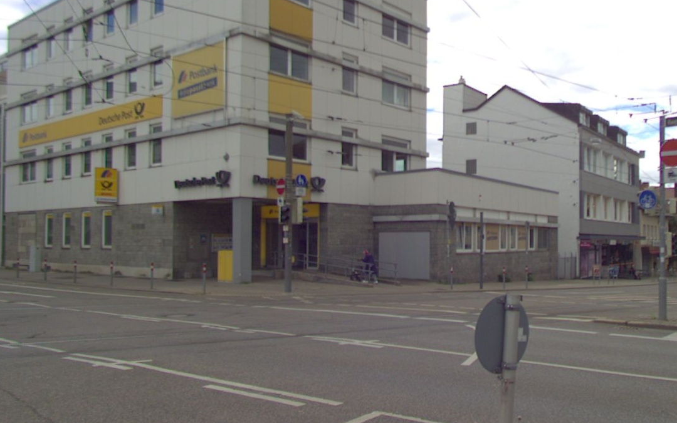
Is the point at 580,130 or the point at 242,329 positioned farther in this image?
the point at 580,130

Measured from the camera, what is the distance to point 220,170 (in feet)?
87.3

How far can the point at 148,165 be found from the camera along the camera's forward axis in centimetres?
3064

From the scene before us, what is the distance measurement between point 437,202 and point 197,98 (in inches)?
447

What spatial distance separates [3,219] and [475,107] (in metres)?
36.4

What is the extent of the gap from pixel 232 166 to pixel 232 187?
2.79 ft

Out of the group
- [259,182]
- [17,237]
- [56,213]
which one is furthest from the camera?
[17,237]

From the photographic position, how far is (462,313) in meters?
14.9

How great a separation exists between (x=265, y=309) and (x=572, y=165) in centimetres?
3529

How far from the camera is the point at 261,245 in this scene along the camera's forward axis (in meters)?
32.2

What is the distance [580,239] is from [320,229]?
24.2m

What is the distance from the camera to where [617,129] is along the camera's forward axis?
184 ft

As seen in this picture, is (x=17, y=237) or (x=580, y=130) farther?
(x=580, y=130)

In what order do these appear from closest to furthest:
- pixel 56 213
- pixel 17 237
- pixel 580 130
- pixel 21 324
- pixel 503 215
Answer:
pixel 21 324 → pixel 503 215 → pixel 56 213 → pixel 17 237 → pixel 580 130

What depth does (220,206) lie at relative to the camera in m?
30.8

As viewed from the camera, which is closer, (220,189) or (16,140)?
(220,189)

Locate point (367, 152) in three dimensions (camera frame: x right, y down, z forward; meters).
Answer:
(1.48, -2.80, 30.88)

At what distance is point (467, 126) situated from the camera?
51360 millimetres

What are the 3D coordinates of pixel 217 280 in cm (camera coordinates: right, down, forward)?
(-488, 279, 2664)

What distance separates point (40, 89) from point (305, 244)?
18.8 metres

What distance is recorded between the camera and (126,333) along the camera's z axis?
460 inches

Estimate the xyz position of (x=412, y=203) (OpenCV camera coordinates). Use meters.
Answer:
(3.57, -0.34, 29.57)

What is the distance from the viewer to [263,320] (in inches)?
529
